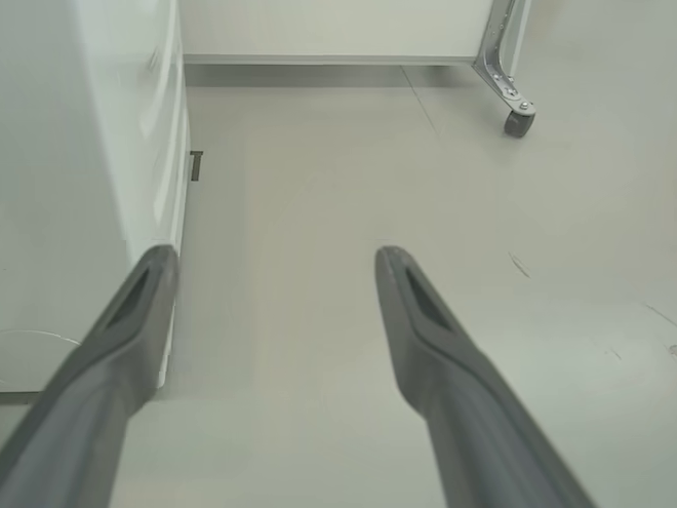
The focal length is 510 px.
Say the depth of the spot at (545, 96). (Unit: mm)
From the viewpoint of this photo, the spot at (545, 96) is 1044 mm away.
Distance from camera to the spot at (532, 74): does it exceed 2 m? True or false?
false
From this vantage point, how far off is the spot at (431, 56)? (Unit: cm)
The spot at (431, 56) has a depth from the camera of 95.8 cm.
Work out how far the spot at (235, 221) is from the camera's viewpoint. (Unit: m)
The z-distance from the camera to the spot at (235, 221) is 0.677 m.
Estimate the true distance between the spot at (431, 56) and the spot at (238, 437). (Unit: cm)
The Euclidean distance from the spot at (431, 56) to the spot at (238, 437) measures 77.2 cm.
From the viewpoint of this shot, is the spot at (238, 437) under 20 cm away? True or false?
false
